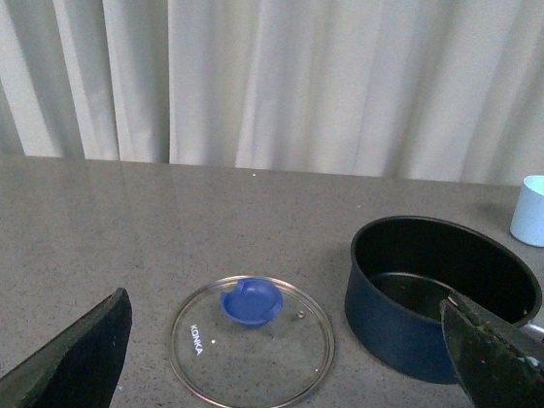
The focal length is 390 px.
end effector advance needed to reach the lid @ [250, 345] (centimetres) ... 19.7
